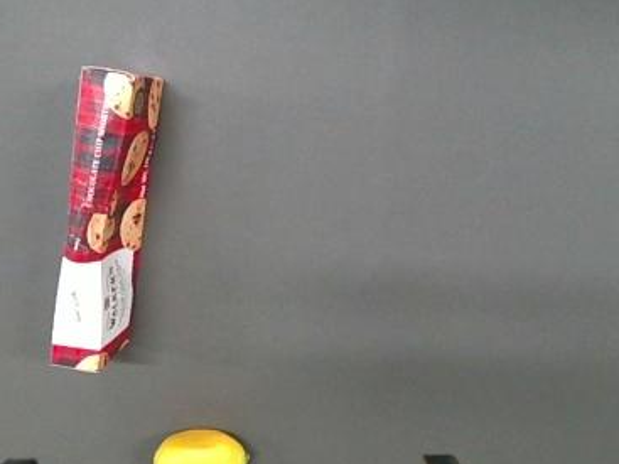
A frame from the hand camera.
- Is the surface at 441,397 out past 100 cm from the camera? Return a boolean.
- False
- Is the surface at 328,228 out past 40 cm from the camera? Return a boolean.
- True
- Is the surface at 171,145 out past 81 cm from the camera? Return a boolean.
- False
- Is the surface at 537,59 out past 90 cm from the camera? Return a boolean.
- False
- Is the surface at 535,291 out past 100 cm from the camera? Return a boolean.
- False
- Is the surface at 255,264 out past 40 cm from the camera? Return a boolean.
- True
